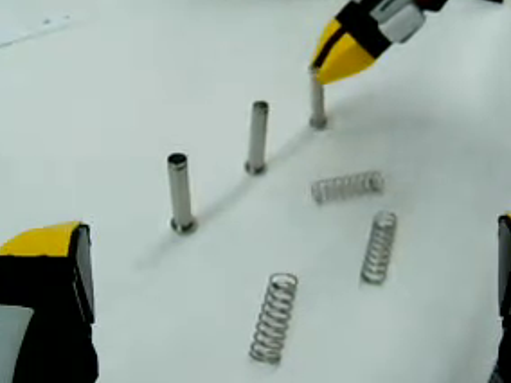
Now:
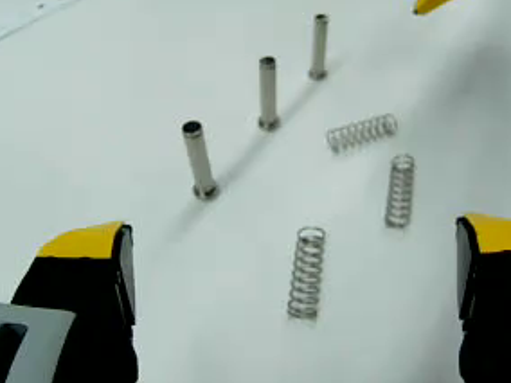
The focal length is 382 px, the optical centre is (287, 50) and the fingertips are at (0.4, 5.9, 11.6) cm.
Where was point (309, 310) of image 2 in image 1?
[272, 355]
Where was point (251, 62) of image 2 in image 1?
[245, 104]
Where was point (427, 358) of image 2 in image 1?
out of view
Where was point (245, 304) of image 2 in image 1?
[210, 341]
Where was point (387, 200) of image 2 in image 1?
[365, 255]
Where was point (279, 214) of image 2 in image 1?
[254, 258]
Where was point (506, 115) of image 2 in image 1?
[494, 182]
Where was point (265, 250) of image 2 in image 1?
[235, 291]
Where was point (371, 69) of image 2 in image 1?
[365, 124]
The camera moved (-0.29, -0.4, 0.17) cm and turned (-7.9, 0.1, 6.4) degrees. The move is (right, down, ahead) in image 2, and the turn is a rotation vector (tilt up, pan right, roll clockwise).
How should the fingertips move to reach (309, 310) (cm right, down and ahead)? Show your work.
Same point in image 1: (272, 355)
Lens distortion: too large to triangulate
Depth by eye ≈ 16.5 cm
Right of the camera ≈ 1.1 cm
Down from the camera ≈ 13.6 cm
From the fingertips = (right, down, depth) - fingertips = (1.1, 13.6, 16.5) - (0.4, 5.9, 11.6) = (0.7, 7.7, 4.9) cm
Is that point where the fingertips would close? no
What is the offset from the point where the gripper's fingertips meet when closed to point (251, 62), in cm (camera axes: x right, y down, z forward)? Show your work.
Same point in image 1: (245, 104)
Lens distortion: small
Corrected for the turn = (245, 104) rotated by (7.9, -0.1, -6.4) degrees = (248, 55)
Parallax in y = 55 - 62 = -7 px, too small to triangulate
Depth by eye ≈ 36.0 cm
Right of the camera = (x - centre x) × depth / focal length = (251 - 287) × 36.0 / 382 = -3.4 cm
Down from the camera = (y - centre y) × depth / focal length = (62 - 50) × 36.0 / 382 = 1.1 cm
From the fingertips = (right, down, depth) - fingertips = (-3.4, 1.1, 36.0) - (0.4, 5.9, 11.6) = (-3.8, -4.8, 24.4) cm
Is that point where the fingertips would close? no
